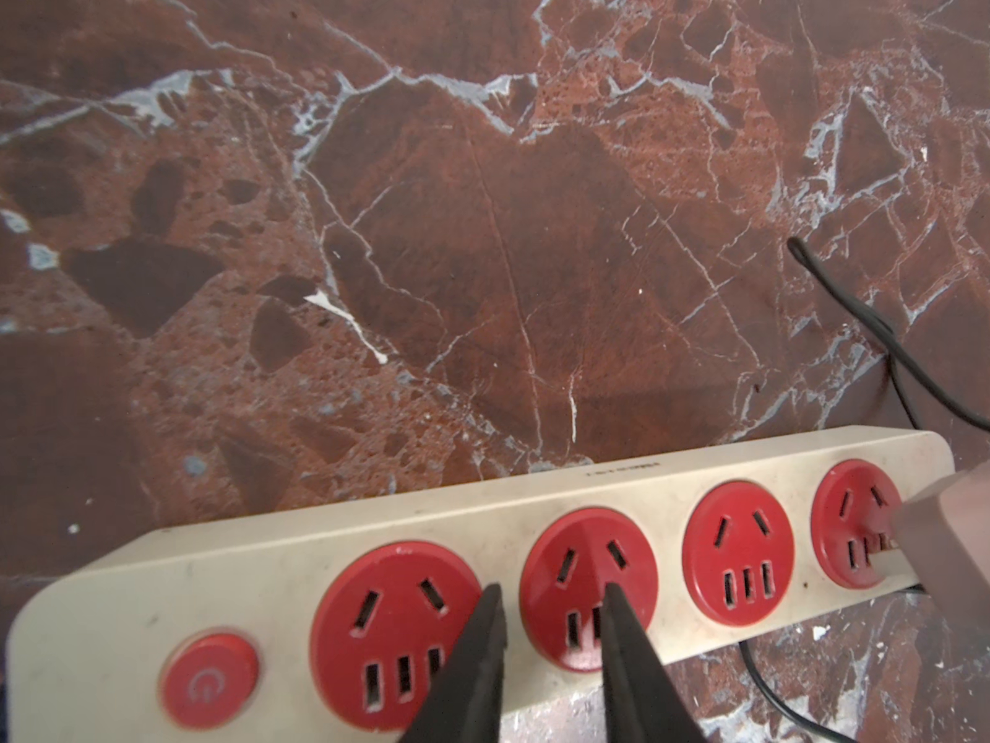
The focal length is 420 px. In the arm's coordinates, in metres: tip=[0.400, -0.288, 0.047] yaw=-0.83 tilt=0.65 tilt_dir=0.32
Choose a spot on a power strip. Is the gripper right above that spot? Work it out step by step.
Power strip: pixel (472, 514)
Going straight down, the gripper lands at: (544, 598)
Gap right in the picture ≈ -0.018 m
Gap up in the picture ≈ 0.019 m
Picture right, in the arm's axes = (cos(yaw), sin(yaw)) = (cos(-0.83), sin(-0.83)) = (0.675, -0.738)
Picture up, in the arm's axes = (-sin(yaw), cos(yaw)) = (0.738, 0.675)
Move = gap right × picture right + gap up × picture up = -0.018 × (0.675, -0.738) + 0.019 × (0.738, 0.675) = (0.002, 0.026) m
Goal = tip + move = (0.400, -0.288) + (0.002, 0.026) = (0.402, -0.262) m
Distance to move = √(0.002² + 0.026²) = 0.026 m
Lined up (within 0.02 m)? 0.026 ≥ 0.02, so no
